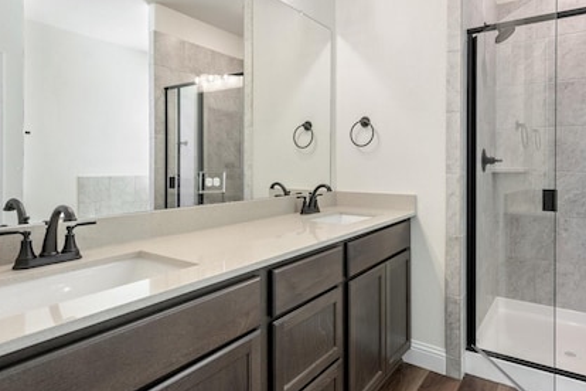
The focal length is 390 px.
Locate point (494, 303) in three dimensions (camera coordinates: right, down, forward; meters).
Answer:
(1.16, 0.62, 2.13)

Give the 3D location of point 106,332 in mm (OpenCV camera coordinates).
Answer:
(-371, 275, 858)

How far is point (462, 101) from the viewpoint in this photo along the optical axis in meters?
1.96

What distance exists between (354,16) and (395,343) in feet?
6.35

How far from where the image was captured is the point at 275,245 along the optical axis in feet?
4.51

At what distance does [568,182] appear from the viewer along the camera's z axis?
8.33 ft

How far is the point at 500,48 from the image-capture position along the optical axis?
1.91 metres

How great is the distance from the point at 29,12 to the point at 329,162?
1634mm

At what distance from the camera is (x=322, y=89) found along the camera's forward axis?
2.41 meters

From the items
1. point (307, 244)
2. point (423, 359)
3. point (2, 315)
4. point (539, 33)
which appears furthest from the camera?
point (423, 359)

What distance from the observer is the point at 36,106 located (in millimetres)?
1291

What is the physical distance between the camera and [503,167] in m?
2.02

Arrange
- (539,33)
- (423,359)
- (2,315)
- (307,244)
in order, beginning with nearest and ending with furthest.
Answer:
(2,315)
(307,244)
(539,33)
(423,359)

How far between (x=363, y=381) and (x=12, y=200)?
1459 millimetres

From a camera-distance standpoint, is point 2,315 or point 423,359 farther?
point 423,359

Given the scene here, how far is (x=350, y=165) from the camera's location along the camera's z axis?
243 cm

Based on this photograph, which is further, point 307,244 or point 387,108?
point 387,108

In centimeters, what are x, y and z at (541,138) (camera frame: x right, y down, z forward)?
(123, -28, 177)

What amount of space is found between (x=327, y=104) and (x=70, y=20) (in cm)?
145

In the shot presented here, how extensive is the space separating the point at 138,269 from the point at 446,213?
4.94 feet

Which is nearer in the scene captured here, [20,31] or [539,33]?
[20,31]

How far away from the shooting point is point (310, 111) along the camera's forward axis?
2371mm

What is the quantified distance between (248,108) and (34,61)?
0.93 meters
